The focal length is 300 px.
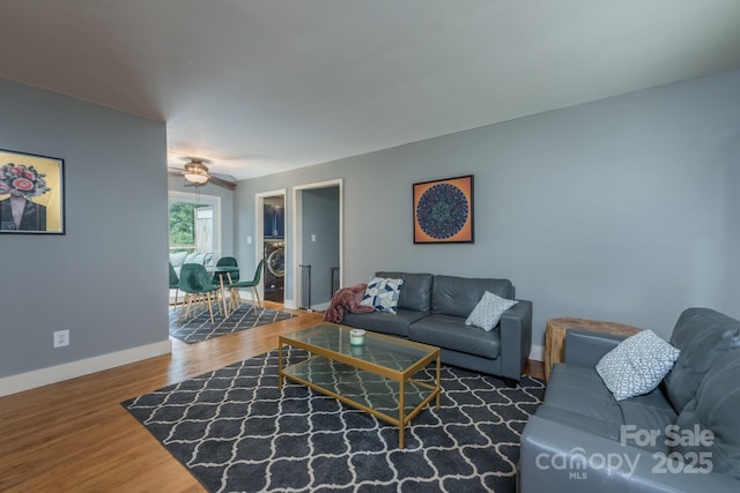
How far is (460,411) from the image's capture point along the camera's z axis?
2.09 metres

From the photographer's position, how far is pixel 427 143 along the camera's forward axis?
143 inches

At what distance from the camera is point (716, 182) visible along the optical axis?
2221 mm

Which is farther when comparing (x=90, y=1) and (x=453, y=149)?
(x=453, y=149)

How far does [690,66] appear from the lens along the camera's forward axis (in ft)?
6.92

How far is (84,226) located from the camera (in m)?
2.66

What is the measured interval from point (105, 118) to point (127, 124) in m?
0.16

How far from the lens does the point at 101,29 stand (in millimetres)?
1737

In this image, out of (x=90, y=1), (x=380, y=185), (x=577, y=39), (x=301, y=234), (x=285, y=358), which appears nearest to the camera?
(x=90, y=1)

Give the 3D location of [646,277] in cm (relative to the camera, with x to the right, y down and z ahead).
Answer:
(225, 25, 246)

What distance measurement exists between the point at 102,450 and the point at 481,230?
3386 mm

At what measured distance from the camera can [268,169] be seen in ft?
17.0

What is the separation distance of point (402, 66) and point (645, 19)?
1.36 metres

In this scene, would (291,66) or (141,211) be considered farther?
(141,211)

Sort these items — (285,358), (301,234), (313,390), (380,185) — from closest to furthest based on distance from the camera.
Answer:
(313,390), (285,358), (380,185), (301,234)

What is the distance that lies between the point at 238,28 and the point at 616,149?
2988 mm

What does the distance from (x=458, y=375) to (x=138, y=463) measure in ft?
7.39

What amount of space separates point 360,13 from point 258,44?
0.69 m

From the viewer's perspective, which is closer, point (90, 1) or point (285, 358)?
point (90, 1)

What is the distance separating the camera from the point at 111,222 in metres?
2.81

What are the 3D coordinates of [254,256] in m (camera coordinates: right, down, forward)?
(-2.22, 0.20, 5.83)

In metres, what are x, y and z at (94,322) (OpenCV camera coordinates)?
(-2.47, 0.68, 2.71)

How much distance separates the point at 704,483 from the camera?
77 cm
